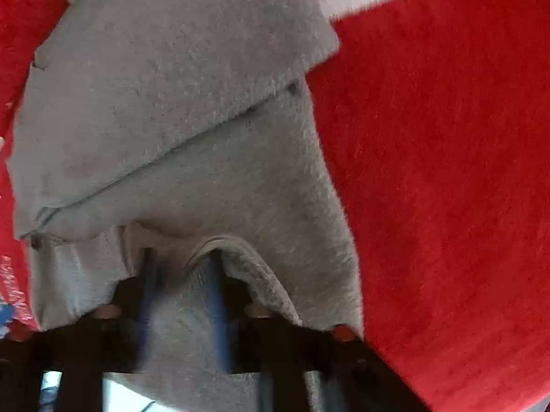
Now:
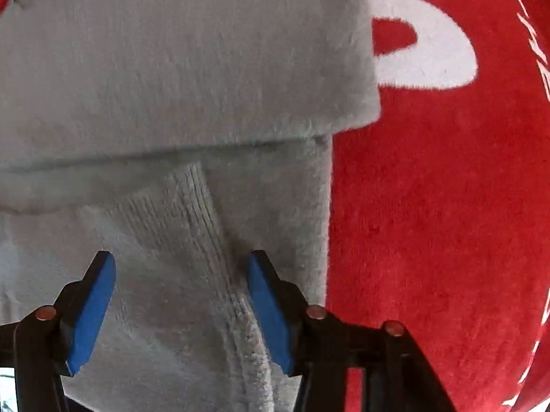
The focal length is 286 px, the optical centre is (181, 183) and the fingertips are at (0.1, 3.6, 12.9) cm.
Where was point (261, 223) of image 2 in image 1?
[269, 186]
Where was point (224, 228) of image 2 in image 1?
[241, 201]
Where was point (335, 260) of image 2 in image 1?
[354, 197]
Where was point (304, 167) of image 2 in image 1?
[284, 120]
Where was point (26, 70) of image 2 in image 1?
[59, 120]
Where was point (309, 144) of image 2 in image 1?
[283, 97]
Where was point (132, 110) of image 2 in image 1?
[141, 122]
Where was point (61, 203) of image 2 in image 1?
[113, 220]
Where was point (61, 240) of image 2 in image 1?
[118, 253]
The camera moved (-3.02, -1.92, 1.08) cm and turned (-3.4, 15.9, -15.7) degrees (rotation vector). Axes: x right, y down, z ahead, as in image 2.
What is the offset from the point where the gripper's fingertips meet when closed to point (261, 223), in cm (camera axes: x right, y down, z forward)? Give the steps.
Same point in image 1: (269, 186)
Lens distortion: small
Without the rotation = (269, 186) rotated by (3.4, -15.9, 15.7) degrees = (186, 181)
Shift in x = 186 − 261 = -75 px
Pixels from centre = 186 − 181 = 5 px
Depth = (focal length × move right − pixels from centre × move ahead) ÷ shift = (286 × (-3.02) − 5 × 1.08) ÷ (-75) = (-863.72 − 5.4) ÷ (-75) = -869.12 ÷ (-75) = 11.6 cm
Right of the camera ≈ 3.4 cm
Down from the camera ≈ 1.7 cm
Offset = (right, down, depth) − fingertips = (3.4, 1.7, 11.6) − (0.1, 3.6, 12.9) = (3.3, -1.9, -1.3) cm
If I closed now, would that point be between the fingertips? no
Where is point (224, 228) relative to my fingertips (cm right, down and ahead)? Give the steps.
Same point in image 1: (241, 201)
Lens distortion: small
Without the rotation = (241, 201) rotated by (3.4, -15.9, 15.7) degrees = (157, 188)
Shift in x = 157 − 224 = -67 px
Pixels from centre = 157 − 181 = -24 px
Depth = (focal length × move right − pixels from centre × move ahead) ÷ shift = (286 × (-3.02) − (-24) × 1.08) ÷ (-67) = (-863.72 − (-25.92)) ÷ (-67) = -837.8 ÷ (-67) = 12.5 cm
Right of the camera = (x − centre x) × depth ÷ focal length = (224 − 181) × 12.5 ÷ 286 = 1.9 cm
Down from the camera = (y − centre y) × depth ÷ focal length = (228 − 183) × 12.5 ÷ 286 = 2.0 cm
Offset = (right, down, depth) − fingertips = (1.9, 2.0, 12.5) − (0.1, 3.6, 12.9) = (1.8, -1.6, -0.4) cm
If I closed now, would that point be between the fingertips? maybe
